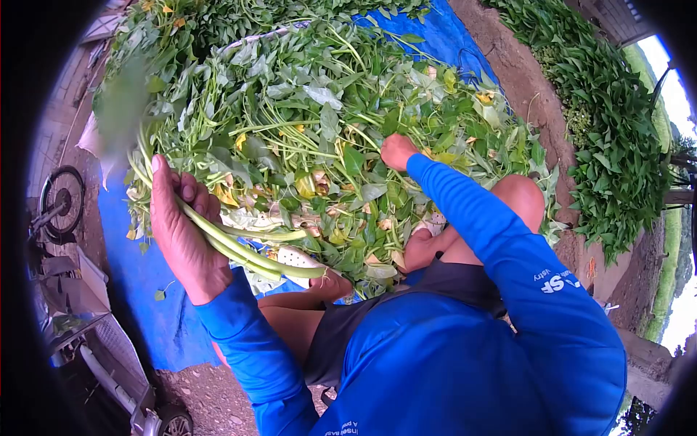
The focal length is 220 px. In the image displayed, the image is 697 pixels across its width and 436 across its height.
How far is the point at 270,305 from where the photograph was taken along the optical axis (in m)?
0.35

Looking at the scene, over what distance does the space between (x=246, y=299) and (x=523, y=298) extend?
328mm

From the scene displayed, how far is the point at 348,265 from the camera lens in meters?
0.72

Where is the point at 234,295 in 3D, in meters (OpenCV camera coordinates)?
(-0.158, 0.083, 0.219)

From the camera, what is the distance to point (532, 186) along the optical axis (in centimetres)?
33.5

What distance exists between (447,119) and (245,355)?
0.76 m

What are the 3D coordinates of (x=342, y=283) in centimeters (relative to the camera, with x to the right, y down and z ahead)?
(-8.2, 18.1, 66.9)

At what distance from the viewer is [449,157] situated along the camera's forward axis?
63.8cm

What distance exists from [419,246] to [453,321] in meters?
0.35

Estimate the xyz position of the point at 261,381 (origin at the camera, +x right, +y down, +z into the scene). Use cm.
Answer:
(-14.9, 21.8, 22.7)

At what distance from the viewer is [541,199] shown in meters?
0.34

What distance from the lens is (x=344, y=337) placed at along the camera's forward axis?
0.41 m

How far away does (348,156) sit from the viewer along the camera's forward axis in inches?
23.08

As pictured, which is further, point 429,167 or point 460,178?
point 429,167

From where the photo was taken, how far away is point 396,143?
0.47 meters

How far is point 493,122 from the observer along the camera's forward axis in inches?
25.64

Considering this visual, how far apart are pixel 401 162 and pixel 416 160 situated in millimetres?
43

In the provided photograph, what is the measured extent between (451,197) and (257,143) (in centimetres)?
49.7

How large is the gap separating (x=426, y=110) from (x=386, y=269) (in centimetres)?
52.7
